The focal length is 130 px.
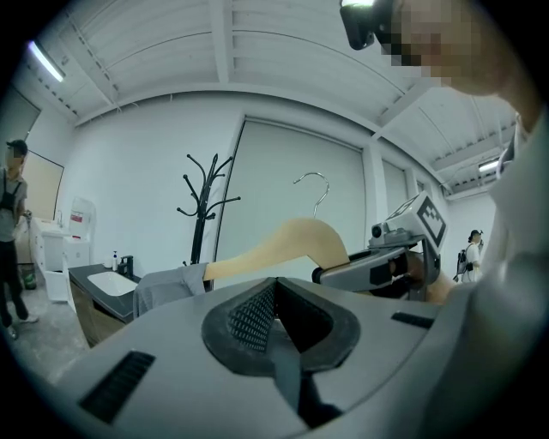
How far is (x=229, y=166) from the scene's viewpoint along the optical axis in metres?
1.13

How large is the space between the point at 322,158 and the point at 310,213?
0.70m

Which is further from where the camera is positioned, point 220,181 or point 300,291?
point 220,181

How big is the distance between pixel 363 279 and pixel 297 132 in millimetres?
1682

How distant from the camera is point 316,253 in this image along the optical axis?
136 mm

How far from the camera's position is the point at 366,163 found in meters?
1.43

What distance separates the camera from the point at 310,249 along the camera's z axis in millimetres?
137

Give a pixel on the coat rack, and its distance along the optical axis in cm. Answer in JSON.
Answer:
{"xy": [201, 210], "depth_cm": 66.2}

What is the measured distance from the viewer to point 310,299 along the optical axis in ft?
0.22

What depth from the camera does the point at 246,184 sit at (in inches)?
46.94

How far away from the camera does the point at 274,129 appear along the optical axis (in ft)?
4.38

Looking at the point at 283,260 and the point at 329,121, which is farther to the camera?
the point at 329,121

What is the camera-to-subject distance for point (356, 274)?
11.4 centimetres

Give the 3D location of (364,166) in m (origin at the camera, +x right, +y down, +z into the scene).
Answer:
(1.193, -0.679, 1.454)

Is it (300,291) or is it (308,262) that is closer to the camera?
(300,291)

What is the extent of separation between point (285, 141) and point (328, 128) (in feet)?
1.91

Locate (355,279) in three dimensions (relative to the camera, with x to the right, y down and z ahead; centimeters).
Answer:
(8.3, 6.4, 11.4)

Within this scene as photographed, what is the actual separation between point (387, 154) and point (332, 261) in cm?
233.2

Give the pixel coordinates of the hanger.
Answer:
(282, 244)
